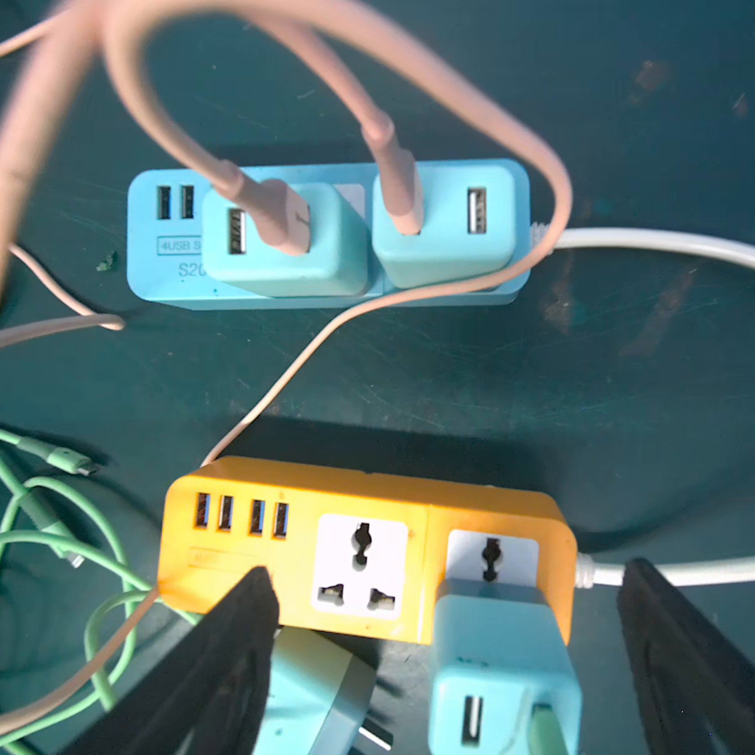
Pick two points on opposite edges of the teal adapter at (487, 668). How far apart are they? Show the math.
Actual span ≈ 4.0 cm
Edges: (434, 666), (574, 672)
Apparent span = sqrt((574 - 434)^2 + (672 - 666)^2) = 140 px
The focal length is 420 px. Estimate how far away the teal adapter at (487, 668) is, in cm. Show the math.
Distance from the camera = focal length * actual span / apparent span = 420 * 4.0 / 140 = 12.0 cm
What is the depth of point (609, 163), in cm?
19.2
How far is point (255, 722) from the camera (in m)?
0.089
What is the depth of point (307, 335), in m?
0.196
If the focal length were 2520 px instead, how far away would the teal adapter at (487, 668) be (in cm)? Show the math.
Distance from the camera = focal length * actual span / apparent span = 2520 * 4.0 / 140 = 72.0 cm
